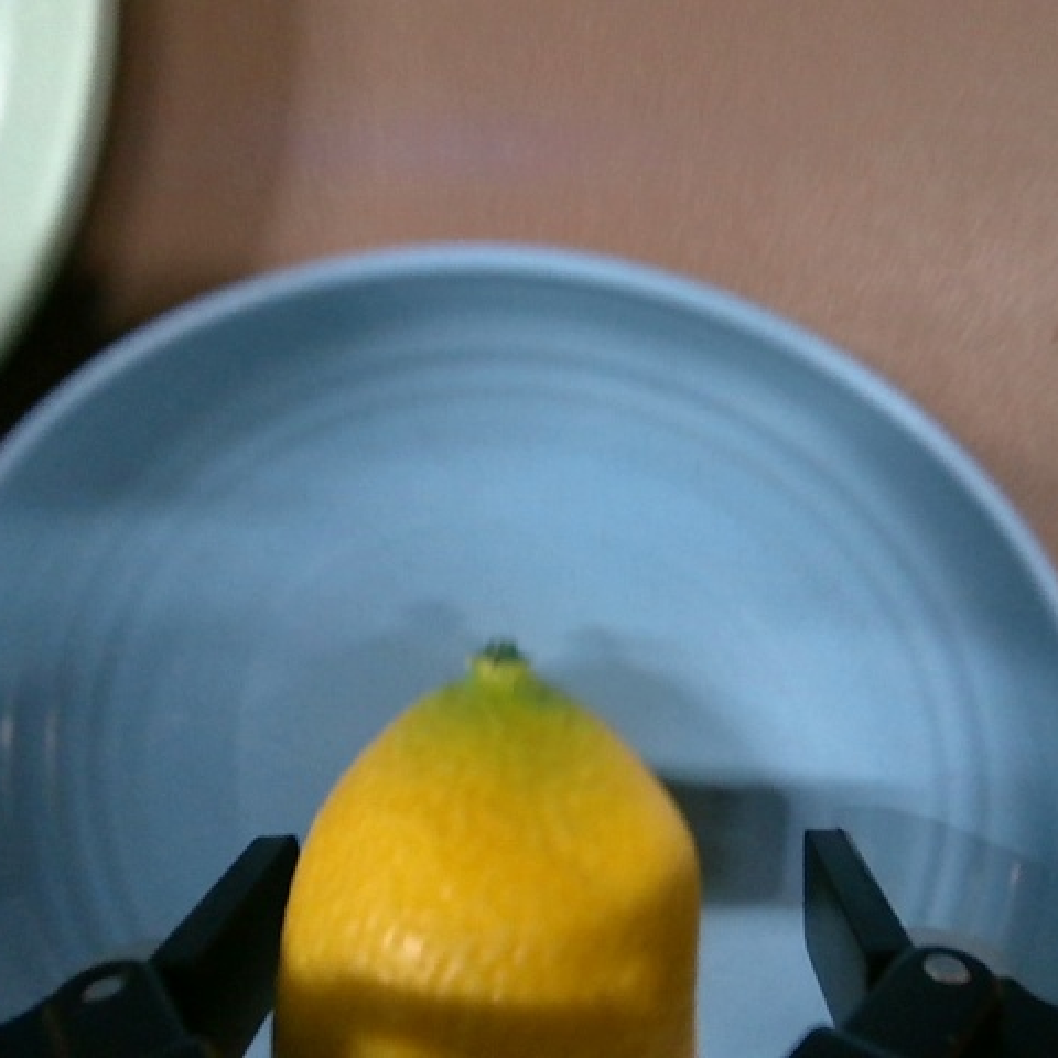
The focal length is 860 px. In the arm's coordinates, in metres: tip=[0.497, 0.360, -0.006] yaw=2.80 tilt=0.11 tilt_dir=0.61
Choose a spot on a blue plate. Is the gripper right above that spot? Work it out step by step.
Blue plate: at (783, 508)
Going straight down, the gripper lands at: (555, 842)
Gap right in the picture ≈ 0.039 m
Gap up in the picture ≈ 0.068 m
Picture right, in the arm's axes = (cos(yaw), sin(yaw)) = (cos(2.80), sin(2.80)) = (-0.942, 0.335)
Picture up, in the arm's axes = (-sin(yaw), cos(yaw)) = (-0.335, -0.942)
Move = gap right × picture right + gap up × picture up = 0.039 × (-0.942, 0.335) + 0.068 × (-0.335, -0.942) = (-0.060, -0.051) m
New position = tip + move = (0.497, 0.360) + (-0.060, -0.051) = (0.437, 0.309) m
Distance to move = √((-0.060)² + (-0.051)²) = 0.079 m
Lined up (within 0.02 m)? 0.079 ≥ 0.02, so no
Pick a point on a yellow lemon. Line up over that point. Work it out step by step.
Yellow lemon: at (499, 884)
Going straight down, the gripper lands at: (555, 842)
Gap right in the picture ≈ -0.001 m
Gap up in the picture ≈ 0.028 m (measured parallel to the ground, though from here the point appears below the landing spot)
Picture right, in the arm's axes = (cos(yaw), sin(yaw)) = (cos(2.80), sin(2.80)) = (-0.942, 0.335)
Picture up, in the arm's axes = (-sin(yaw), cos(yaw)) = (-0.335, -0.942)
Move = gap right × picture right + gap up × picture up = -0.001 × (-0.942, 0.335) + 0.028 × (-0.335, -0.942) = (-0.008, -0.027) m
New position = tip + move = (0.497, 0.360) + (-0.008, -0.027) = (0.489, 0.333) m
Distance to move = √((-0.008)² + (-0.027)²) = 0.028 m
Lined up already (within 0.02 m)? 0.028 ≥ 0.02, so no
